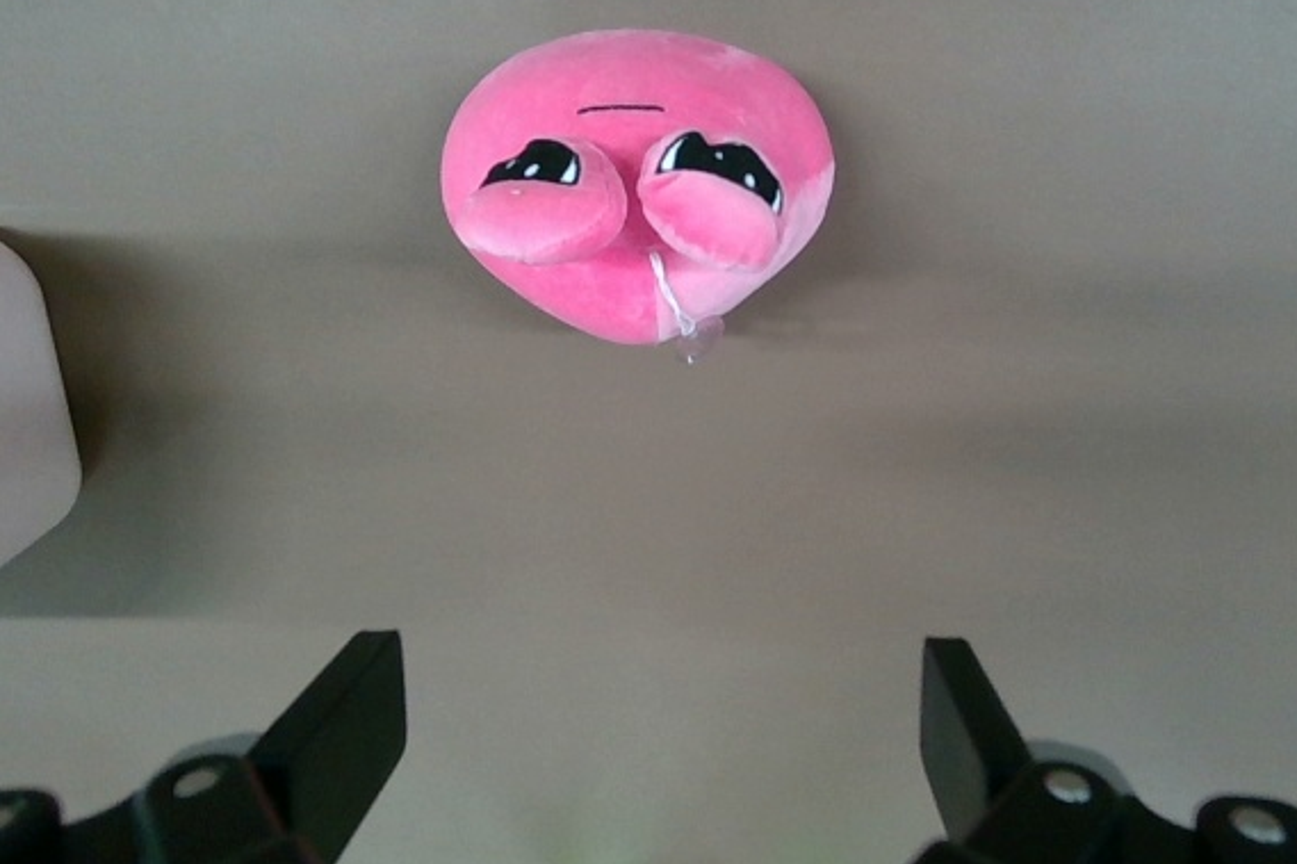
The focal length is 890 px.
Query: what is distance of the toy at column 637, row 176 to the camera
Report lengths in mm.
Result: Roughly 346 millimetres from the viewpoint.
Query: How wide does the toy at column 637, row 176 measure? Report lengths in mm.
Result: Roughly 173 millimetres.
